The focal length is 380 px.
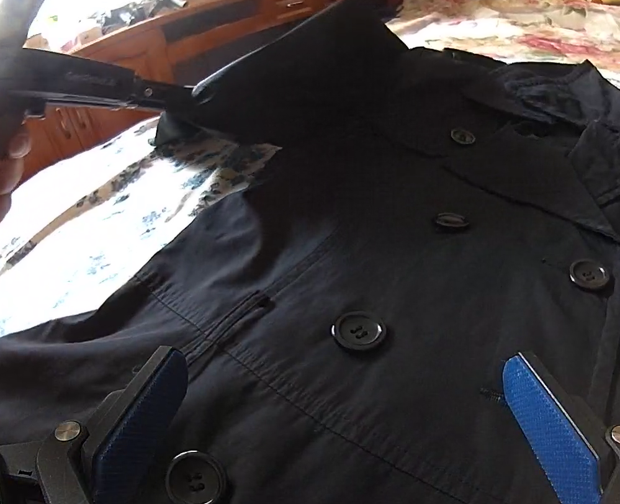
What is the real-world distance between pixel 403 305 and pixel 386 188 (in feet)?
0.387

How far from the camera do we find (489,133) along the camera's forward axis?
0.312 m

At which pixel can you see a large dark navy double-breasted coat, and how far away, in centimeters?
(480, 301), 17.0 centimeters

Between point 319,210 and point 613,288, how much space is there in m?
0.193

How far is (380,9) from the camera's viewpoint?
121.6 cm

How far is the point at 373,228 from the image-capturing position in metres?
0.238

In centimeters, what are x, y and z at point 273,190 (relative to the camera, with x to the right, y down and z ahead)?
(-2.8, -4.7, 28.9)

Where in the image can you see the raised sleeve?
(306,78)

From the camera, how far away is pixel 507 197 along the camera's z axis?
0.236 metres

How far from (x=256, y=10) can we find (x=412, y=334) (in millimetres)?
1588

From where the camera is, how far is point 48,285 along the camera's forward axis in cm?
27.4

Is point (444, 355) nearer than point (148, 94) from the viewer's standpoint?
Yes

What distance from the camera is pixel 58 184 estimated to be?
511mm

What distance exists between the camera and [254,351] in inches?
6.74

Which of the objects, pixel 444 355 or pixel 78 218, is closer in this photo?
pixel 444 355

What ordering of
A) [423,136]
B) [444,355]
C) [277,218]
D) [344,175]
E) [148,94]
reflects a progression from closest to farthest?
[444,355]
[148,94]
[277,218]
[344,175]
[423,136]

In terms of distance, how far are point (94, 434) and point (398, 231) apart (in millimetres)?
199

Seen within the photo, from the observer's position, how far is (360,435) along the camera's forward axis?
127 millimetres

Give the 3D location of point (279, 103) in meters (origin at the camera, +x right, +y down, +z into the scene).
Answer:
(-0.025, -0.116, 0.284)
